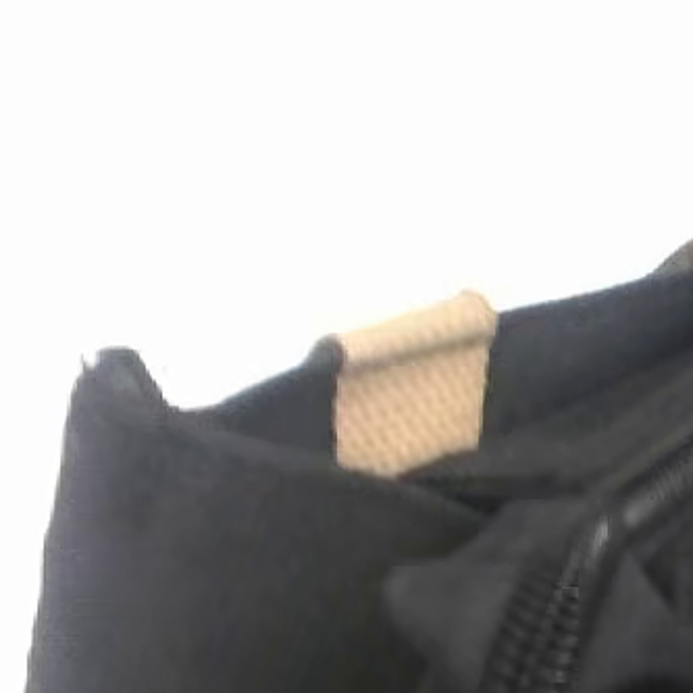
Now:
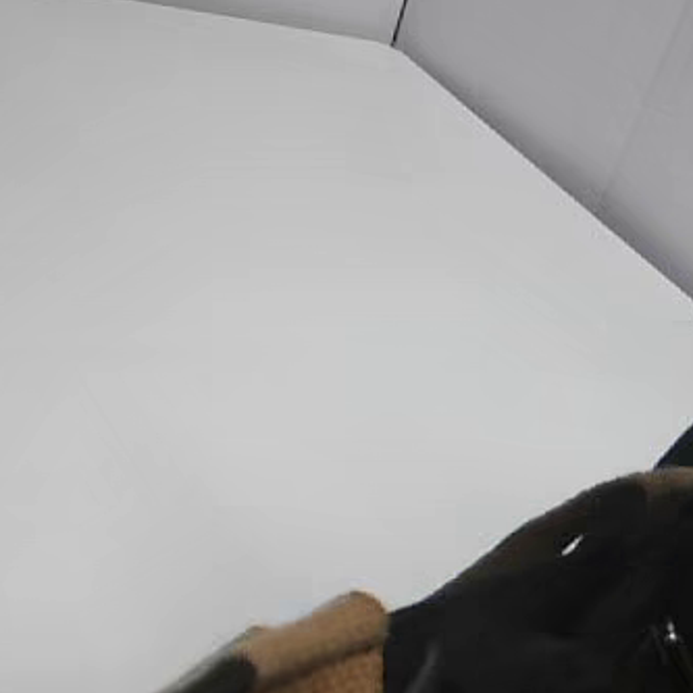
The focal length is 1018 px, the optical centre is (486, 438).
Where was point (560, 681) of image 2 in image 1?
on the gripper
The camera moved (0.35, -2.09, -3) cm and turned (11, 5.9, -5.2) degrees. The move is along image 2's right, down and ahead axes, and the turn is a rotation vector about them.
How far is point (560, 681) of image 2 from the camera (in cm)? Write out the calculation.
In image 1: it moves with the camera, so can't triangulate
Depth ≈ 10.2 cm
